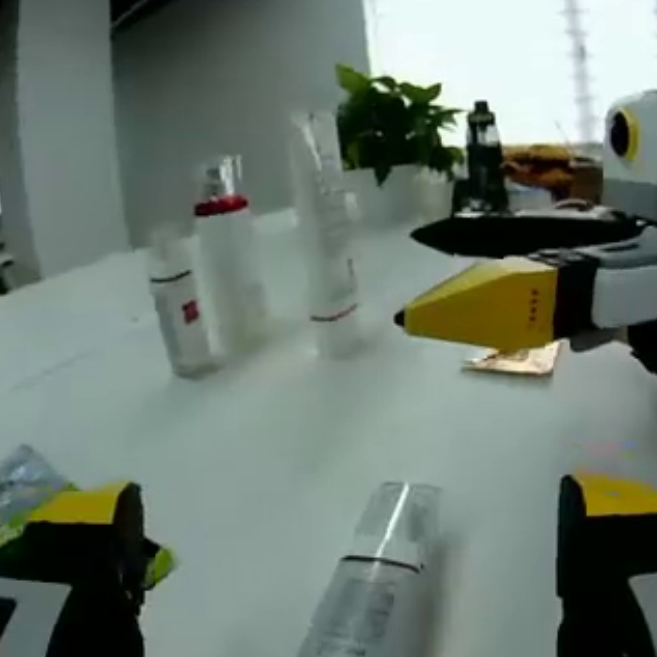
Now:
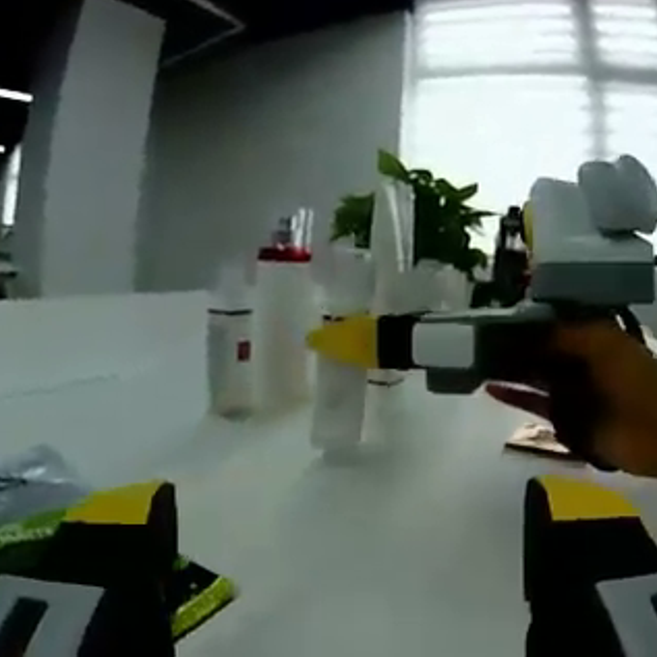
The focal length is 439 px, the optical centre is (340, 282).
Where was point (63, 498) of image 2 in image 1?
[41, 493]
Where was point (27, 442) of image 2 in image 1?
[11, 445]
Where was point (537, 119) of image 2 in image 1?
[504, 8]
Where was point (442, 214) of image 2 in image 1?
[409, 118]
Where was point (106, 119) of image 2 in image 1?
[68, 89]
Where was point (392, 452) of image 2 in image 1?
[345, 392]
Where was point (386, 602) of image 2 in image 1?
[311, 562]
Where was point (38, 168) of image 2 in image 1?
[11, 156]
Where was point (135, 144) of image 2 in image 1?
[103, 106]
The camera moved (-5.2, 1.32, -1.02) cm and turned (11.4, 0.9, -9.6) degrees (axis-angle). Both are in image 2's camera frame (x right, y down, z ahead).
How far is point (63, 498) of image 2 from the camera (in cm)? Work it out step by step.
Same point in image 1: (41, 493)
Lens distortion: too large to triangulate
Estimated depth ≈ 16.3 cm
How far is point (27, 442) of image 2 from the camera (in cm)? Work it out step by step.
Same point in image 1: (11, 445)
Lens distortion: too large to triangulate
Estimated depth ≈ 20.9 cm
